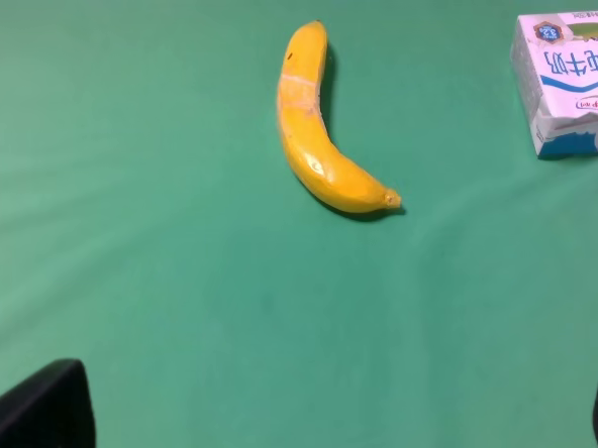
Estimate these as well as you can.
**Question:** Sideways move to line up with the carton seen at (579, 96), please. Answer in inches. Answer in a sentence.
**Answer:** For the fingers to line up with the carton seen at (579, 96), the hand should shift 6.7 inches right.

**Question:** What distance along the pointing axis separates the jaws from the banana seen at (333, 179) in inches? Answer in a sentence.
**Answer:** Only counting the approach direction, the banana seen at (333, 179) is forward of the fingertip plane by 10.7 inches.

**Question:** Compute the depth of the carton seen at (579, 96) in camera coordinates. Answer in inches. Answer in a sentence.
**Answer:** The carton seen at (579, 96) lies at roughly 16.0 inches from the camera.

